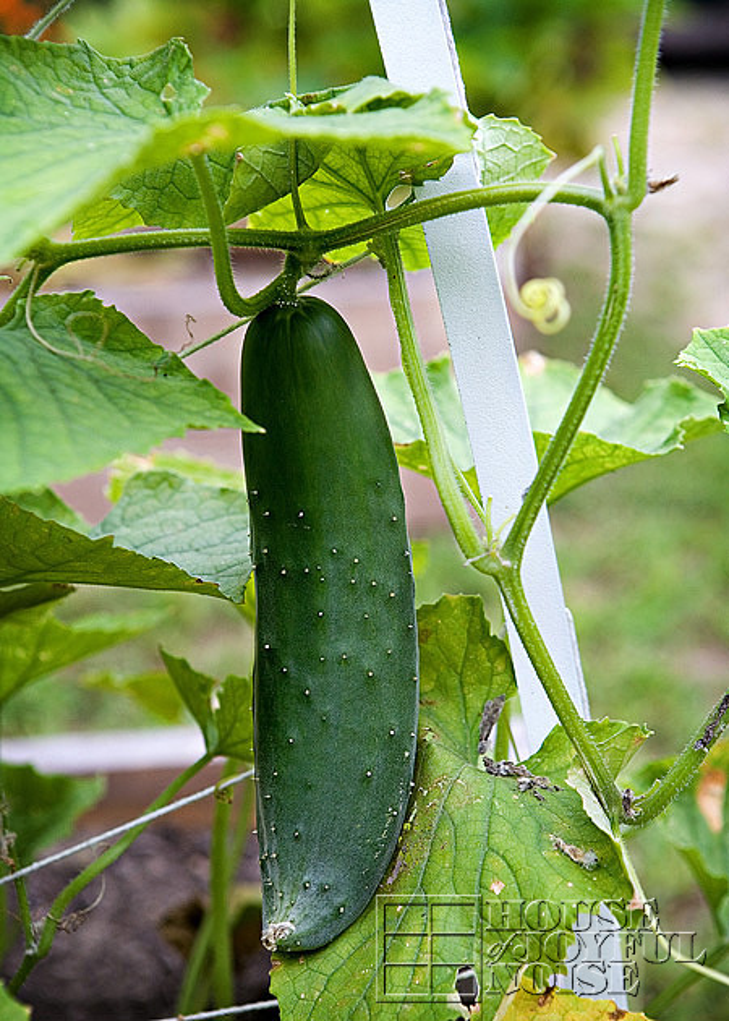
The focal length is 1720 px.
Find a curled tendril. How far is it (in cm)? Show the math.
Location: (543, 289)
Edge pixels: (530, 321), (598, 146)
Apparent size = sqrt((598 - 530)^2 + (321 - 146)^2) = 188 px
Actual size: about 6.4 cm
Distance from the camera = focal length * actual size / apparent size = 1720 * 6.4 / 188 = 58.6 cm
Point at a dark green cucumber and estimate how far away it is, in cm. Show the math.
Location: (324, 624)
Edge pixels: (315, 299), (334, 935)
Apparent size = sqrt((334 - 315)^2 + (935 - 299)^2) = 636 px
Actual size: about 19.1 cm
Distance from the camera = focal length * actual size / apparent size = 1720 * 19.1 / 636 = 51.7 cm
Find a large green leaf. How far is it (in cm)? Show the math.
Location: (545, 404)
Edge pixels: (386, 410), (720, 423)
Apparent size = sqrt((720 - 386)^2 + (423 - 410)^2) = 334 px
Actual size: about 13.7 cm
Distance from the camera = focal length * actual size / apparent size = 1720 * 13.7 / 334 = 70.6 cm
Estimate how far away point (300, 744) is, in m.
0.52
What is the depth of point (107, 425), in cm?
45.4
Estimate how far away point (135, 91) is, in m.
0.50
